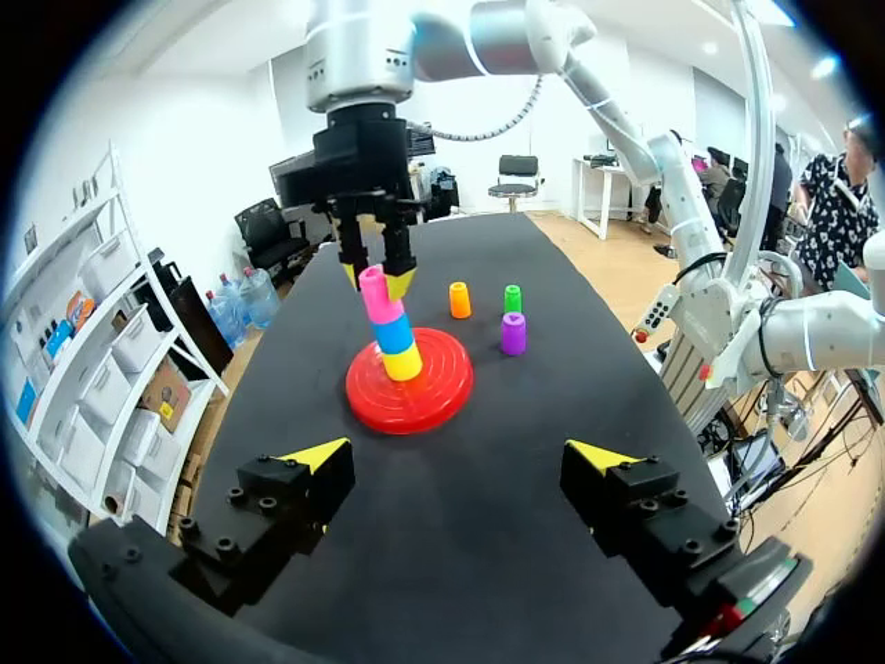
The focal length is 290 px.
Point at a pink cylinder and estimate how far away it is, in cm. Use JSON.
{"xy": [382, 311], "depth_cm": 30.1}
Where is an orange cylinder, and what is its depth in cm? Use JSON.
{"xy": [459, 296], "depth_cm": 46.4}
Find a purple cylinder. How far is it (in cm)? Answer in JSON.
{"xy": [515, 321], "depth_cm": 38.5}
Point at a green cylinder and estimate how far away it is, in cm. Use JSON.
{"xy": [512, 293], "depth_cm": 43.6}
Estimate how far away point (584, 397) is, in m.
0.335
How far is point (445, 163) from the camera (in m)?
2.948
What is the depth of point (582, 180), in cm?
287.3
